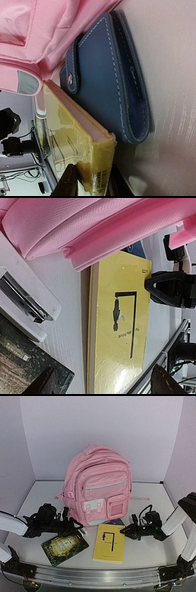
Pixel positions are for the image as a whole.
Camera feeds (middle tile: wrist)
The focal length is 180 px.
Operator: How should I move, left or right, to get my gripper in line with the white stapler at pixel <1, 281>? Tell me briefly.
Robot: Relative to the gripper, the white stapler at pixel <1, 281> is on the left.
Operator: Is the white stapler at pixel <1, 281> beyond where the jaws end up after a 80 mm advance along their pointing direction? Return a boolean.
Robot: false
